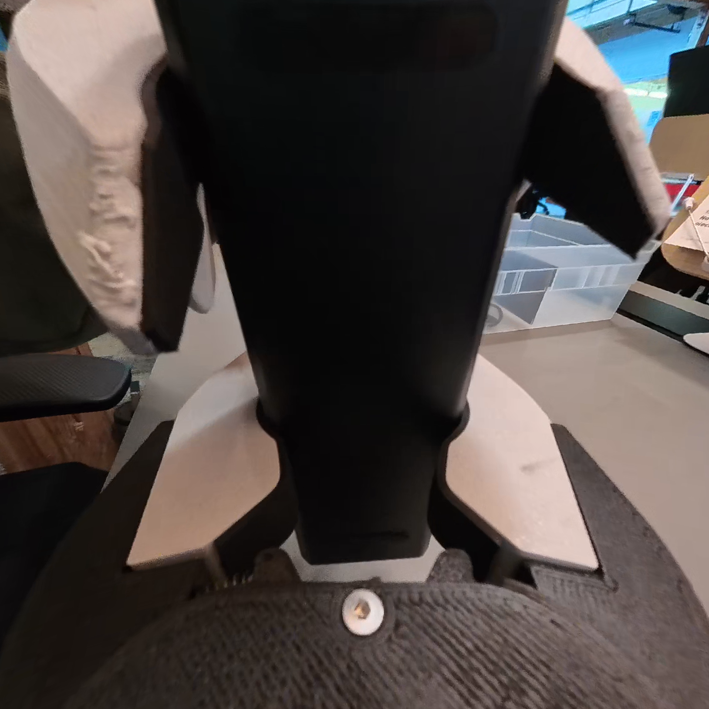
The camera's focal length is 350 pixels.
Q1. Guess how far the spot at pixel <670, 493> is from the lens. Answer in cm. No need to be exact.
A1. 22 centimetres

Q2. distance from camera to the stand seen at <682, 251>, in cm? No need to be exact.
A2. 37 centimetres

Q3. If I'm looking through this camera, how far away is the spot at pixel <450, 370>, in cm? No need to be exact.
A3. 8 centimetres

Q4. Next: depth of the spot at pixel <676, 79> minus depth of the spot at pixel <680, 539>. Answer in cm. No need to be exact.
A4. 130 centimetres

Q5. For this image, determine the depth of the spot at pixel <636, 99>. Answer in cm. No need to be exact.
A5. 490 centimetres

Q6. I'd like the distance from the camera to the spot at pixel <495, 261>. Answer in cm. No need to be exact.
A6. 6 centimetres

